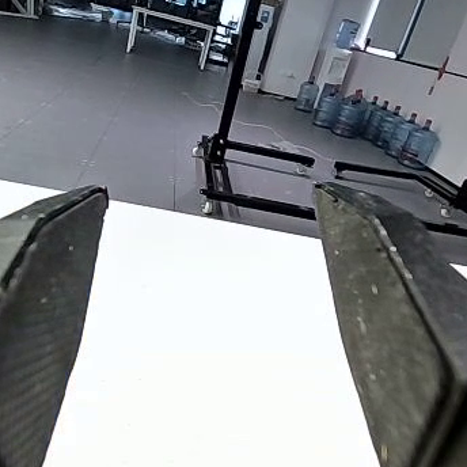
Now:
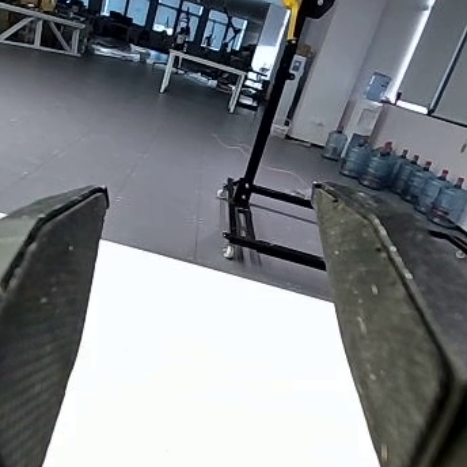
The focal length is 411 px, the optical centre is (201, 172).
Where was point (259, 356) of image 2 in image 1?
[232, 294]
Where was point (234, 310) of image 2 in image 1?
[205, 253]
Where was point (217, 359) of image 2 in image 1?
[189, 299]
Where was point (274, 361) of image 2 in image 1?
[247, 297]
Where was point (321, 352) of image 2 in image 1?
[293, 285]
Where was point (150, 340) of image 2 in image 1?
[119, 287]
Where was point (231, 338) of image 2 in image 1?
[203, 279]
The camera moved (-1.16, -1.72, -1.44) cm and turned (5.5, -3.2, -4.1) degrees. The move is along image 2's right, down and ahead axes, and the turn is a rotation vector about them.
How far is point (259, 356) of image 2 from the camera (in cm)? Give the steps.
In image 1: (232, 294)
Lens distortion: small
With the camera's turn undone = (232, 294) rotated by (-5.5, 3.2, 4.1) degrees = (246, 342)
Parallax in y = 342 - 356 = -14 px
Pixels from centre = 342 - 172 = 170 px
Depth = (focal length * move down - pixels from centre * move ahead) / parallax = (411 * (-1.72) - 170 * (-1.44)) / (-14) = (-706.92 - (-244.8)) / (-14) = -462.12 / (-14) = 33.0 cm
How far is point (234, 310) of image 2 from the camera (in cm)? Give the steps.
In image 1: (205, 253)
Lens distortion: small
With the camera's turn undone = (205, 253) rotated by (-5.5, 3.2, 4.1) degrees = (221, 296)
Parallax in y = 296 - 310 = -14 px
Pixels from centre = 296 - 172 = 124 px
Depth = (focal length * move down - pixels from centre * move ahead) / parallax = (411 * (-1.72) - 124 * (-1.44)) / (-14) = (-706.92 - (-178.56)) / (-14) = -528.36 / (-14) = 37.7 cm
